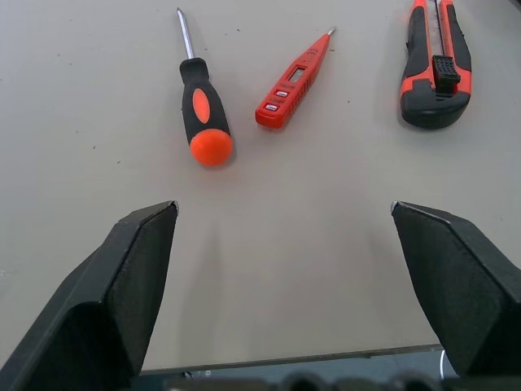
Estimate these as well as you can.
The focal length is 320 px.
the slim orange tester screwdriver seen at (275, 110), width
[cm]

1.7 cm or so.

